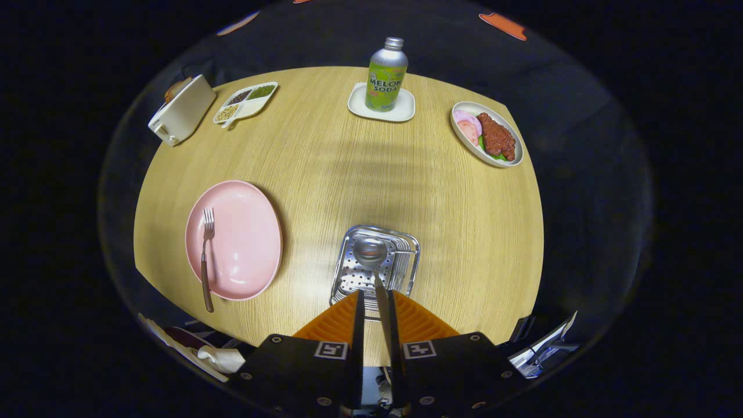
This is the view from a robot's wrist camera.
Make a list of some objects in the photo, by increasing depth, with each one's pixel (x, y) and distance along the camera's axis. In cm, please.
- pink plate: [244, 253]; 23.5 cm
- metal wire tray: [397, 272]; 25.2 cm
- white divided dish: [249, 107]; 27.7 cm
- white divided dish: [404, 110]; 31.9 cm
- white divided dish: [473, 107]; 32.8 cm

